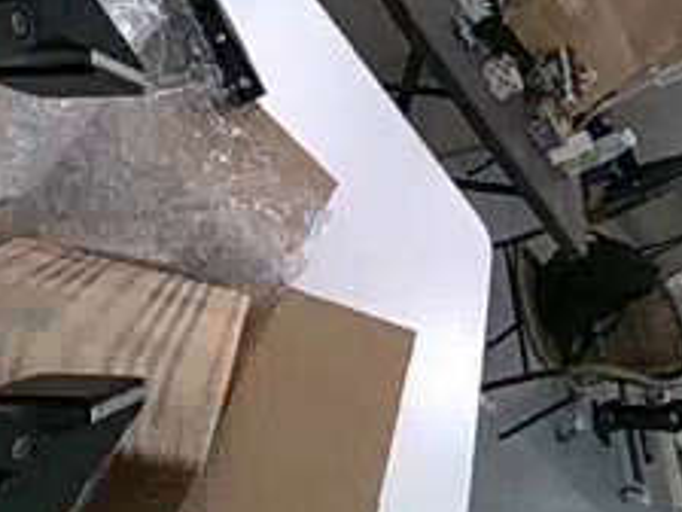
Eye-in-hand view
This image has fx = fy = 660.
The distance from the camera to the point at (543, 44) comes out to 1.70 m.
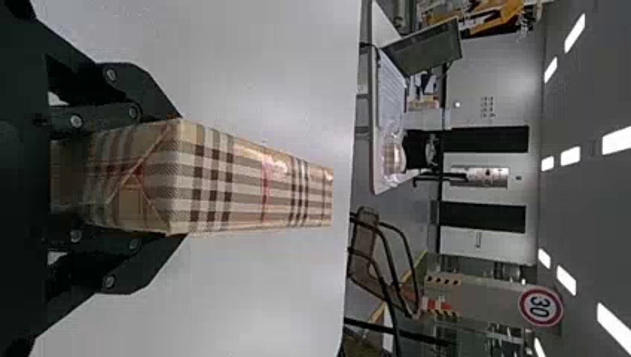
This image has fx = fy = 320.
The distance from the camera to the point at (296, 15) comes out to 0.34 m.
